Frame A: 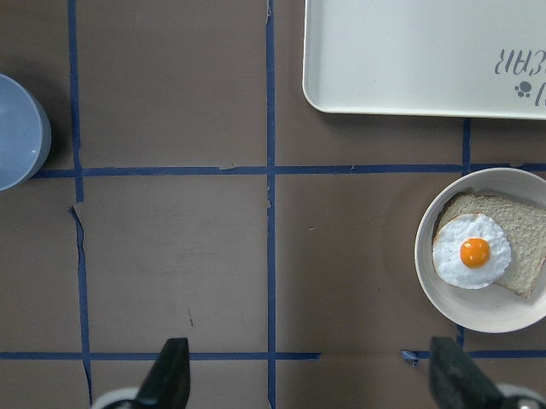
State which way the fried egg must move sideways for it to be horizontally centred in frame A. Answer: Left
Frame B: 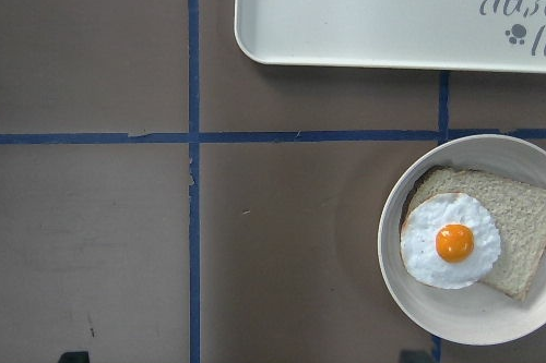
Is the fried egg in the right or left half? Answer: Right
